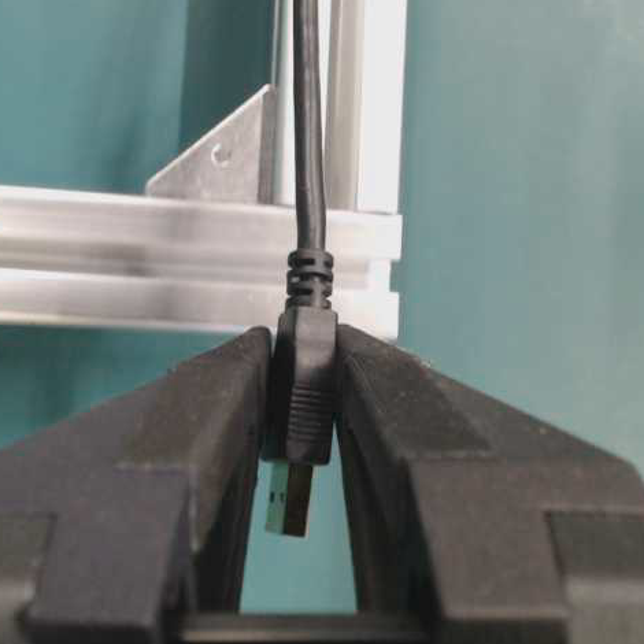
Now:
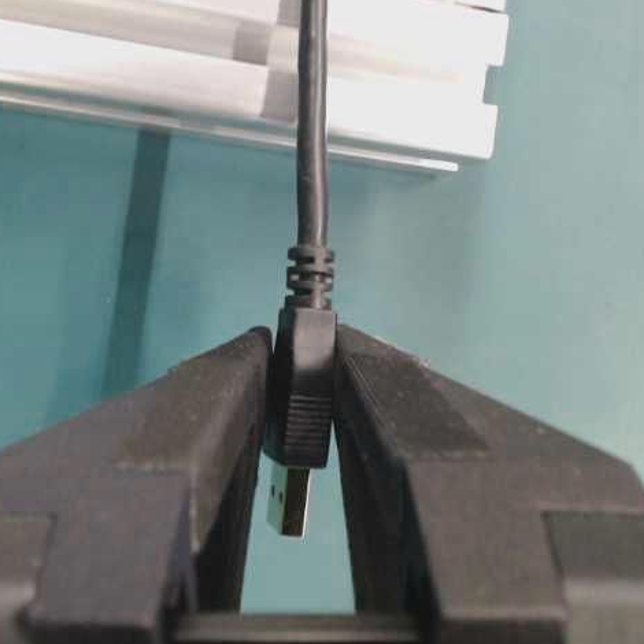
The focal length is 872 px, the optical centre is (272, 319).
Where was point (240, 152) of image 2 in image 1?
[190, 340]
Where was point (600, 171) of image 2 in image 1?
[509, 323]
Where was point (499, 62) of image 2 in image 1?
[398, 256]
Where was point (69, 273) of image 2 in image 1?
hidden
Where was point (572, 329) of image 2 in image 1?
hidden
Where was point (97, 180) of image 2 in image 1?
[69, 376]
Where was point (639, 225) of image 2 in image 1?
[548, 366]
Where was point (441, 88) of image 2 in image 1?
[351, 281]
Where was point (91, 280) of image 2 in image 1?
hidden
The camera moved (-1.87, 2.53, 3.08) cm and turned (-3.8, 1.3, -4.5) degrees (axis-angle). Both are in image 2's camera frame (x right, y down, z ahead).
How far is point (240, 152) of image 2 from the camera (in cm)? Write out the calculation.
Same point in image 1: (190, 340)
Lens distortion: small
Corrected for the turn = (190, 340) rotated by (3.8, -1.3, 4.5) degrees = (171, 275)
Disparity in y = 275 - 152 = 123 px
Pixels from centre = 275 - 319 = -44 px
Depth = (focal length * move down - pixels from centre * move ahead) / disparity = (872 * 2.53 - (-44) * 3.08) / 123 = (2206.16 - (-135.52)) / 123 = 2341.68 / 123 = 19.0 cm
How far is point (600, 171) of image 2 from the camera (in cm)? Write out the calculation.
Same point in image 1: (509, 323)
Lens distortion: small
Corrected for the turn = (509, 323) rotated by (3.8, -1.3, 4.5) degrees = (489, 283)
Disparity in y = 283 - 171 = 112 px
Pixels from centre = 283 - 319 = -36 px
Depth = (focal length * move down - pixels from centre * move ahead) / disparity = (872 * 2.53 - (-36) * 3.08) / 112 = (2206.16 - (-110.88)) / 112 = 2317.04 / 112 = 20.7 cm
